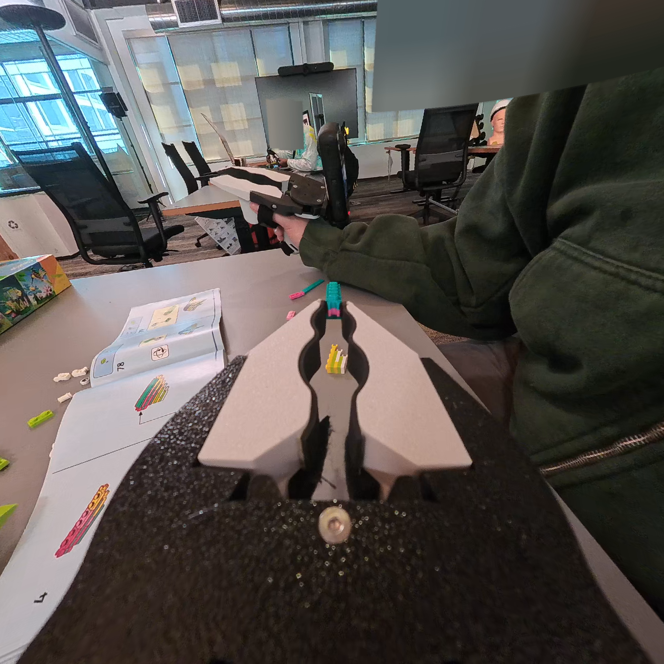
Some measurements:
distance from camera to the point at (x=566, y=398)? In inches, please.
8.2
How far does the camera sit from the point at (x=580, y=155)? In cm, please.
19.7
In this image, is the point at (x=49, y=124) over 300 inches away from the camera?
no
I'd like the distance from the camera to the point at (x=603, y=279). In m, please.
0.177
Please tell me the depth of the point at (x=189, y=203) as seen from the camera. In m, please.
1.594
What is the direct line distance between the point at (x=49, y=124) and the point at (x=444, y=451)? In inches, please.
264.8
